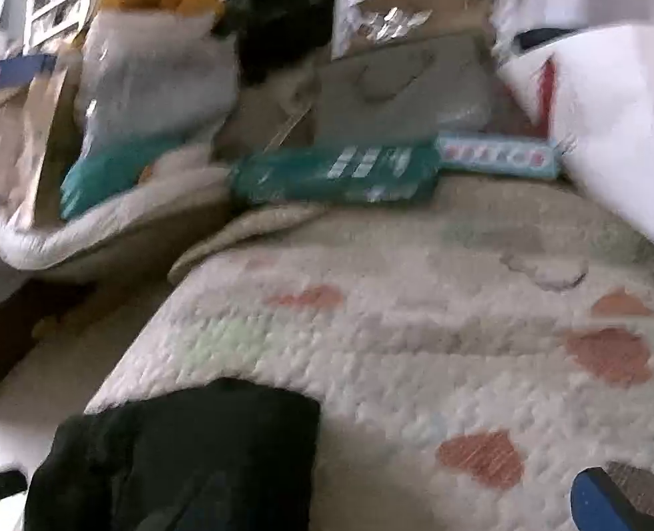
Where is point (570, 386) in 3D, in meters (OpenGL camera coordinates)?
(0.208, -0.099, -0.297)

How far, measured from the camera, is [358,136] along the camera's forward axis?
0.815 metres

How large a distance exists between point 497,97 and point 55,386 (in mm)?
1224

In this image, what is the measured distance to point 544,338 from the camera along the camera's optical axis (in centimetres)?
34.5

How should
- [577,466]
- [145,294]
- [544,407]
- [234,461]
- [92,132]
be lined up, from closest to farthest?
[234,461] < [577,466] < [544,407] < [92,132] < [145,294]

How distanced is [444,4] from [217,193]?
2.528 feet

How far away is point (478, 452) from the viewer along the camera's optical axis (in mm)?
256

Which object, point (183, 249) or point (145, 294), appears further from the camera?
point (145, 294)

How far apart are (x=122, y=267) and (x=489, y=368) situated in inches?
24.00

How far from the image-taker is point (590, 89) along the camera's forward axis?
470mm

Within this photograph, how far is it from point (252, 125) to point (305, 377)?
28.53 inches

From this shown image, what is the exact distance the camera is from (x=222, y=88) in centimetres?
86.1

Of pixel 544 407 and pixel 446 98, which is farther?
pixel 446 98

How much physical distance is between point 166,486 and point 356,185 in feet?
1.612

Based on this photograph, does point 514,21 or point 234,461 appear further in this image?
point 514,21

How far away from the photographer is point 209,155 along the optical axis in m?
0.865

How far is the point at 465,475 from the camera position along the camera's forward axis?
24.0cm

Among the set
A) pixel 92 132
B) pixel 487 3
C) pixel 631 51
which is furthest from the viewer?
pixel 487 3

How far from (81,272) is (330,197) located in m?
0.469

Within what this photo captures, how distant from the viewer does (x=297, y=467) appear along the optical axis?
0.212 metres

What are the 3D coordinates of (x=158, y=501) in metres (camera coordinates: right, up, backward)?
(-0.095, -0.117, -0.179)

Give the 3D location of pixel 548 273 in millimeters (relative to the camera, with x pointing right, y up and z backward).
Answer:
(276, -1, -466)

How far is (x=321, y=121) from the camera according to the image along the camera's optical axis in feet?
2.876
